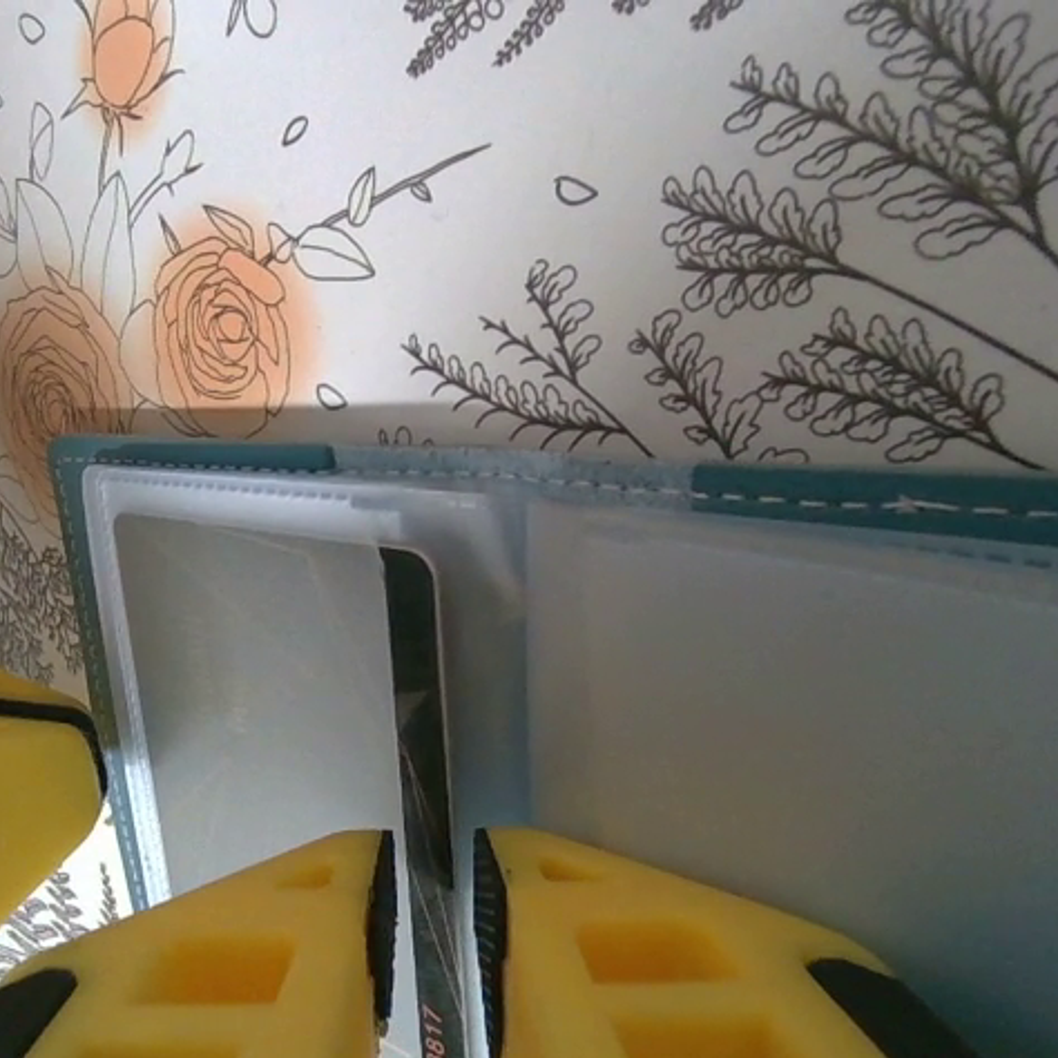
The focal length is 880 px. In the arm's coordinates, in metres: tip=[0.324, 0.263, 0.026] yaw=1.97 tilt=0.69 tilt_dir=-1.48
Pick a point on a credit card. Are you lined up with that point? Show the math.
Credit card: pixel (414, 672)
Spot straight below the gripper: (446, 859)
Offset right in the image ≈ -0.003 m
Offset up in the image ≈ 0.022 m
Image right, in the arm's axes = (cos(yaw), sin(yaw)) = (cos(1.97), sin(1.97)) = (-0.389, 0.921)
Image up, in the arm's axes = (-sin(yaw), cos(yaw)) = (-0.921, -0.389)
Move = offset right × image right + offset up × image up = -0.003 × (-0.389, 0.921) + 0.022 × (-0.921, -0.389) = (-0.019, -0.011) m
Goal = tip + move = (0.324, 0.263) + (-0.019, -0.011) = (0.305, 0.252) m
Distance to move = √((-0.019)² + (-0.011)²) = 0.022 m
Lined up (within 0.02 m)? 0.022 ≥ 0.02, so no
